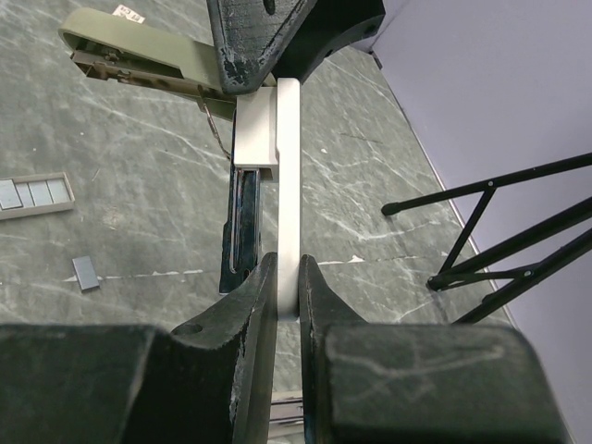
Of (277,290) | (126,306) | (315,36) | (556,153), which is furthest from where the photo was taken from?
(556,153)

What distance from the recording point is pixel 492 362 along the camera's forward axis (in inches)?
1.24

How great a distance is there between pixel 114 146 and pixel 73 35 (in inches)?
8.31

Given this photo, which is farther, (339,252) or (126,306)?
(339,252)

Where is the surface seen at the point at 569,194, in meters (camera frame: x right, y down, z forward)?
(0.411, -0.039, 0.555)

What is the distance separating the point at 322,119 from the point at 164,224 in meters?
0.335

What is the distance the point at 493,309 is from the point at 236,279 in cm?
33.4

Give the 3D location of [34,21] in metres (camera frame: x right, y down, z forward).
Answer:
(-0.285, -0.211, 0.384)

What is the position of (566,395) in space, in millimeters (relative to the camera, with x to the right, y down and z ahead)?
(407, 271, 555)

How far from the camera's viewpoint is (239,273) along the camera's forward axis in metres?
0.144

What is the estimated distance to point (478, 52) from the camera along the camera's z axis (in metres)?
0.667

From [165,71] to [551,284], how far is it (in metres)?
0.634

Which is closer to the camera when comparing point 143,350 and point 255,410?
point 143,350

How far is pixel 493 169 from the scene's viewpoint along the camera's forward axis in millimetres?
648

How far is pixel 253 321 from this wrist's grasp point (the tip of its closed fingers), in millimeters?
66

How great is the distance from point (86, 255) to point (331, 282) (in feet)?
0.821

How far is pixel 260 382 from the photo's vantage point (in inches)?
3.71

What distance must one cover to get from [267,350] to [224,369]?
0.058m

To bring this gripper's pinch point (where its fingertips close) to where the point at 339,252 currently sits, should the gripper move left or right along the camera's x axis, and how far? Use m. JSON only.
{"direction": "right", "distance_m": 0.051}

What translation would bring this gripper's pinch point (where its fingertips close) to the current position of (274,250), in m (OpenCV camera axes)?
(-0.024, 0.013, 0.230)

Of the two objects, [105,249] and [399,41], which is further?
[399,41]

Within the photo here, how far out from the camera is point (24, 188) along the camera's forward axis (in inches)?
11.43

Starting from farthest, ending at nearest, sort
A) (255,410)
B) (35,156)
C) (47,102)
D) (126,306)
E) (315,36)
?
(47,102) > (35,156) > (126,306) > (315,36) > (255,410)

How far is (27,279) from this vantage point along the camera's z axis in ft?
0.869

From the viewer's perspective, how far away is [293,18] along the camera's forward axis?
141mm

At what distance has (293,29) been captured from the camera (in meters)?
0.143

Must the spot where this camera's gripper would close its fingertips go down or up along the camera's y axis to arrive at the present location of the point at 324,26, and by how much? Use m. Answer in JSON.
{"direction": "up", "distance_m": 0.125}
